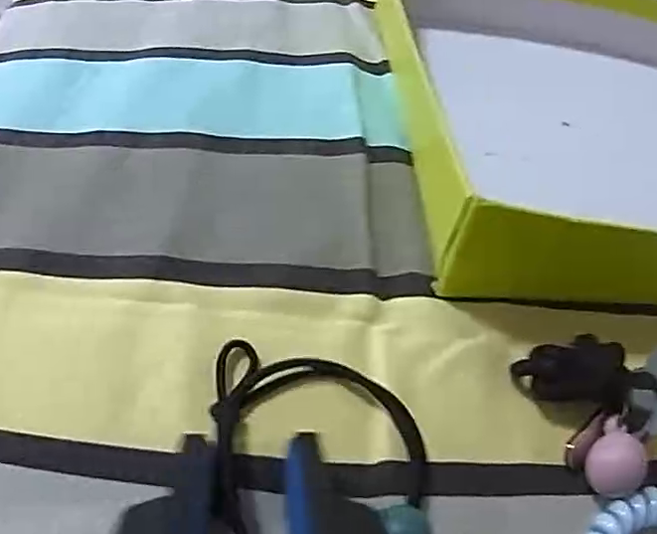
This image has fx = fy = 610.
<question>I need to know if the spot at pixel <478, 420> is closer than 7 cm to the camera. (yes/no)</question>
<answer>no</answer>
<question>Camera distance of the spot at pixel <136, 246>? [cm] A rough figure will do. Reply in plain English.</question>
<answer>Roughly 16 cm.</answer>
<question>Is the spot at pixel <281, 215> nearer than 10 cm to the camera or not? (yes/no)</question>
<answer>no</answer>
